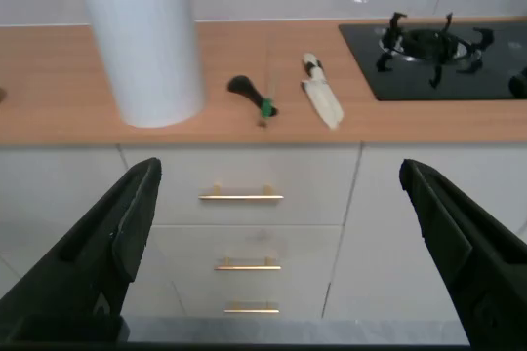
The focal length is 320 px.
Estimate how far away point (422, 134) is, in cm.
47.9
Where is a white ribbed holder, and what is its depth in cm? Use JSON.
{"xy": [146, 59], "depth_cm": 42.1}
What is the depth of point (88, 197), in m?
0.586
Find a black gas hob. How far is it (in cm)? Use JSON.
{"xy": [456, 54], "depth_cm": 64.8}
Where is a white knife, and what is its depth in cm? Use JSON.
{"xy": [320, 90], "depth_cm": 53.9}
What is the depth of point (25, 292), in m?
0.070
